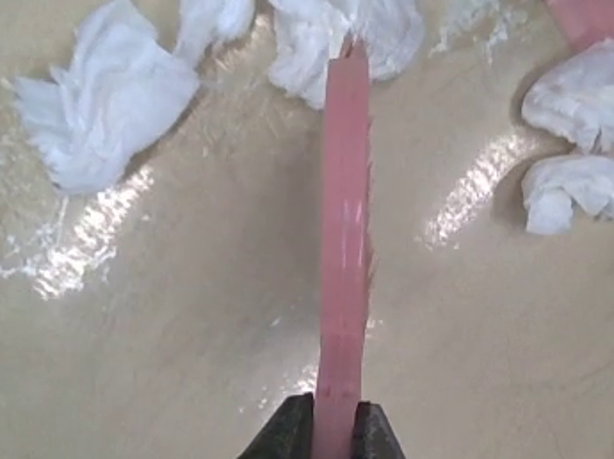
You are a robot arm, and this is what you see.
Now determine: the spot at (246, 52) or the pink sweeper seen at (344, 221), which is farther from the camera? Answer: The spot at (246, 52).
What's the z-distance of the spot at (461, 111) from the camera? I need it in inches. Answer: 11.5 inches.
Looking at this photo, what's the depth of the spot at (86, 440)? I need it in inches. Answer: 12.1 inches.
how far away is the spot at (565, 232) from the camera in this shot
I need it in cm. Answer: 30.4 centimeters.
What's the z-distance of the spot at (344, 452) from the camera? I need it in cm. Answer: 11.6 centimeters.
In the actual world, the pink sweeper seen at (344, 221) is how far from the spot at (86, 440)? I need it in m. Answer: 0.209 meters.
